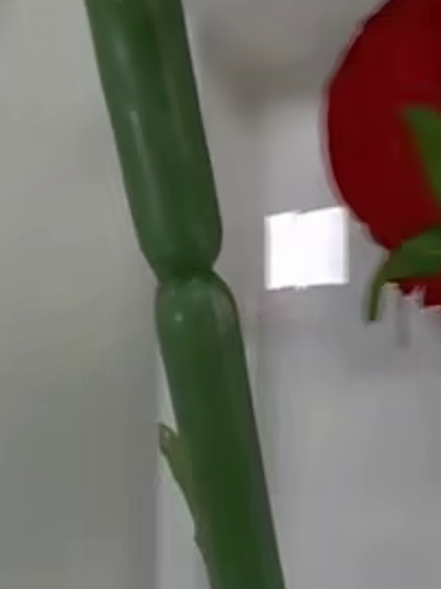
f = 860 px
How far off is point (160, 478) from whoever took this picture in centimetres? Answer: 28.9
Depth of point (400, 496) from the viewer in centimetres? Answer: 25.0
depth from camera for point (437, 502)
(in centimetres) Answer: 24.5
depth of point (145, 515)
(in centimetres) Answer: 28.6
